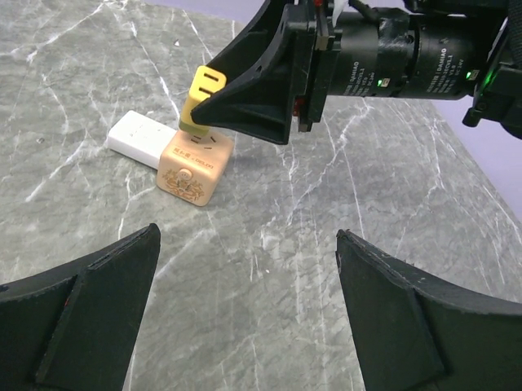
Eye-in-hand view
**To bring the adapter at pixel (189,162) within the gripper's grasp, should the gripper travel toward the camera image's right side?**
no

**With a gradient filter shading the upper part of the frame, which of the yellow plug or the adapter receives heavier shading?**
the yellow plug

